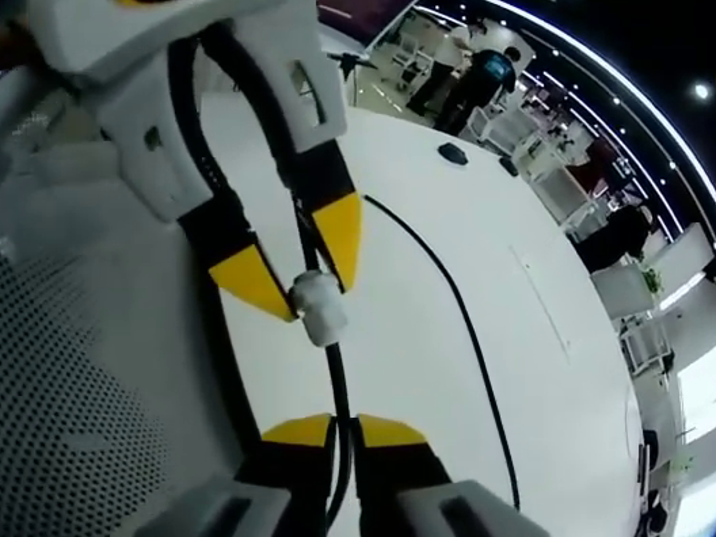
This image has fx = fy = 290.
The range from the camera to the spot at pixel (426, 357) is 12.0 inches.
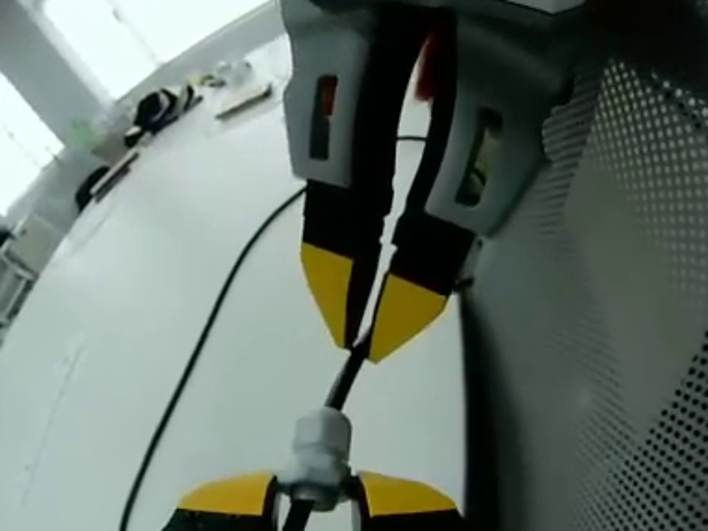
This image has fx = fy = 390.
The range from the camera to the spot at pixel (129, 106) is 88.4 inches.
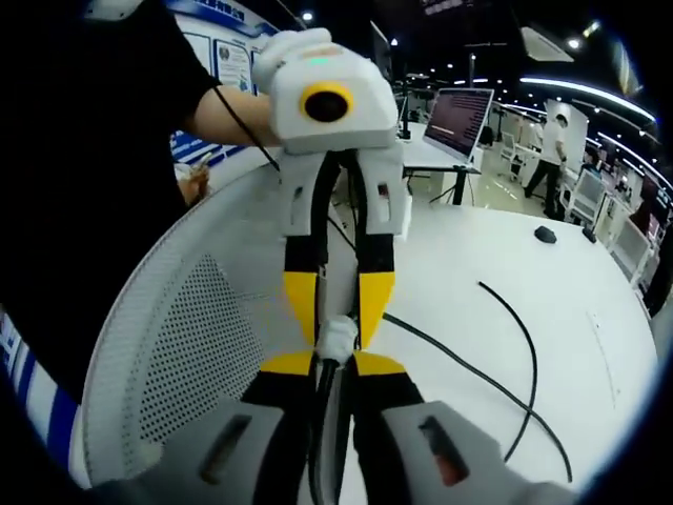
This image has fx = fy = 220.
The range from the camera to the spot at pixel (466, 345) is 10.7 inches.
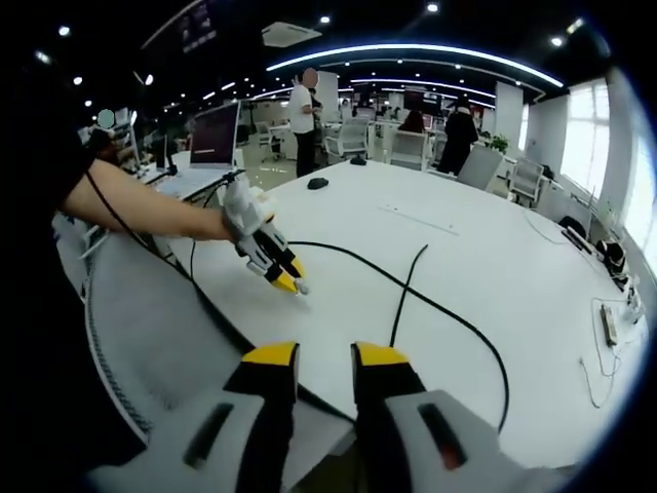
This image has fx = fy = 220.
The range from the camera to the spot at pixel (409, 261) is 19.1 inches.
